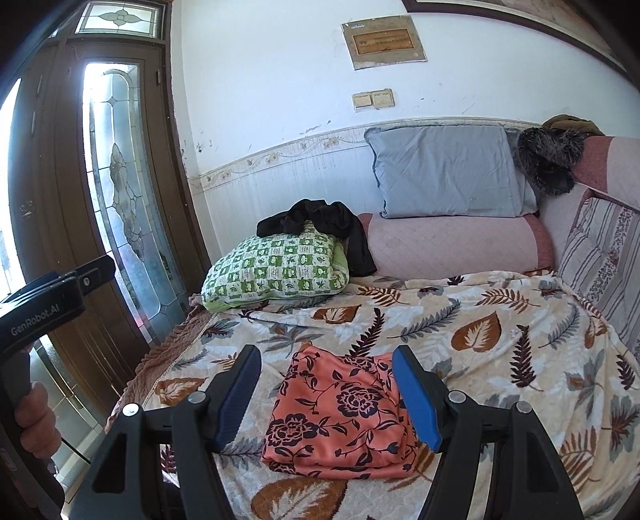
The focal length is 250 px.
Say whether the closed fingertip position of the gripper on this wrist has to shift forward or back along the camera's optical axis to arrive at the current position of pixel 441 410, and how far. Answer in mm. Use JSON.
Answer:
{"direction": "back", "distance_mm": 57}

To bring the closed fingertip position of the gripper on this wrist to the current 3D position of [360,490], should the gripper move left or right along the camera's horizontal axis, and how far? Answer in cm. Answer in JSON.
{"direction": "right", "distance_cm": 5.1}

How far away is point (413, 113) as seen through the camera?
796mm

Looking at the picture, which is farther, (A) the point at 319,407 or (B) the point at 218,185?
(B) the point at 218,185

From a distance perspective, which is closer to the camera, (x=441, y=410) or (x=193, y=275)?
(x=441, y=410)

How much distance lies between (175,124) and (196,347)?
122.5 centimetres

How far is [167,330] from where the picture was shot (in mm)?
1048

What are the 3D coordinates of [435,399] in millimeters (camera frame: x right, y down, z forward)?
(43, 45, 79)

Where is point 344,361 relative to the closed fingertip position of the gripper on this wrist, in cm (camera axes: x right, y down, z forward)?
(4.0, 12.5, 34.8)

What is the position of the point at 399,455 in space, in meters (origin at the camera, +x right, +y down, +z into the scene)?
(0.098, 0.229, 0.253)

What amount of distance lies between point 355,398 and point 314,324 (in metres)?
0.314

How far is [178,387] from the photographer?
1.606 ft

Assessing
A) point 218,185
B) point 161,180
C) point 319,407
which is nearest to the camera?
point 319,407

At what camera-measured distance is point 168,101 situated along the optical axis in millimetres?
898

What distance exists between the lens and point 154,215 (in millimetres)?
981

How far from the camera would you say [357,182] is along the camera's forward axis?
1003 mm

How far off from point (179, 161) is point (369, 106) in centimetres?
102.6

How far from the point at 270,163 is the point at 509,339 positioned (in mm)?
1181

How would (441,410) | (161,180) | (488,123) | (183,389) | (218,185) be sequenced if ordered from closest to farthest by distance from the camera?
1. (441,410)
2. (183,389)
3. (488,123)
4. (161,180)
5. (218,185)

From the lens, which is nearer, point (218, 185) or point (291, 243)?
point (291, 243)

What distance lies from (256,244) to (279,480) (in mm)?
727

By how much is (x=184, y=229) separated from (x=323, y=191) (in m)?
0.781

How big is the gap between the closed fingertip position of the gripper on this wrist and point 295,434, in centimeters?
26.2

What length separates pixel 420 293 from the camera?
71.4cm

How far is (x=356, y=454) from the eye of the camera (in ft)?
0.881

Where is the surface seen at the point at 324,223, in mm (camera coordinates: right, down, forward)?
(-1, -209, 861)

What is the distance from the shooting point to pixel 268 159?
1.071 meters
